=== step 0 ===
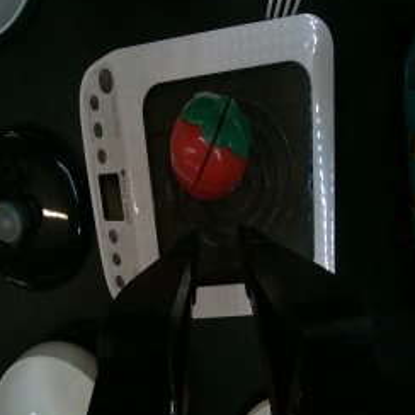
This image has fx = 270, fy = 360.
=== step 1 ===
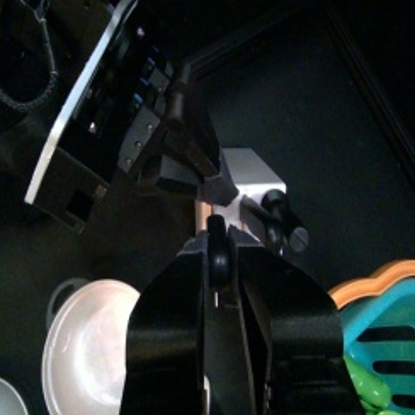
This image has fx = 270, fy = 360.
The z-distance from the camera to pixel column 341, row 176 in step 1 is 15 inches.
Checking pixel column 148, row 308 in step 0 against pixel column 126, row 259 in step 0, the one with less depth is pixel column 148, row 308 in step 0.
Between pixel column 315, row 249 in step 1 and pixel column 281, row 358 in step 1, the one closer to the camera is pixel column 281, row 358 in step 1.
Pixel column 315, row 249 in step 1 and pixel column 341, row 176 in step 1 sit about 4 inches from each other.
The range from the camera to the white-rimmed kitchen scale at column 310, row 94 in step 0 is 8 inches.
